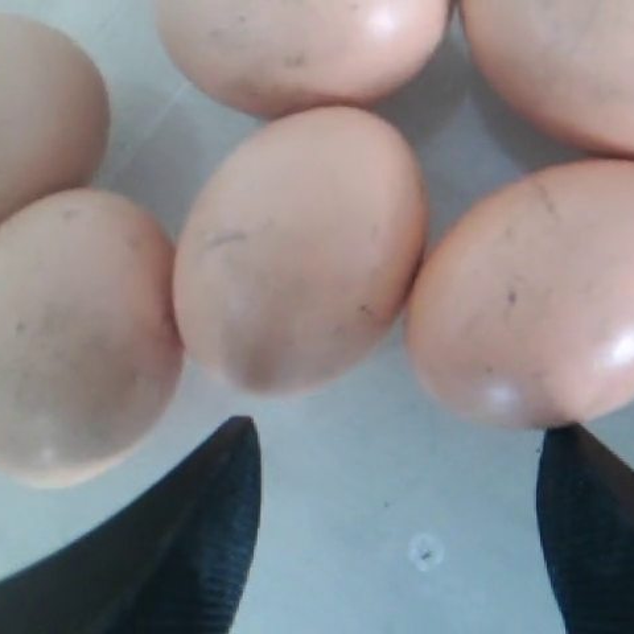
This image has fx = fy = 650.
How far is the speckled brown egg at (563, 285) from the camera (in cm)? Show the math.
Real size ≈ 3.9 cm
Endpoints: (513, 185), (623, 405)
Size in pixels = √((623 - 513)² + (405 - 185)²) = 246 px
Distance from the camera = focal length × real size / size in pixels = 650 × 3.9 / 246 = 10.3 cm
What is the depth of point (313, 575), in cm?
15.1
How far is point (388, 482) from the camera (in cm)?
14.8
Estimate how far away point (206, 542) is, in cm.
8.9
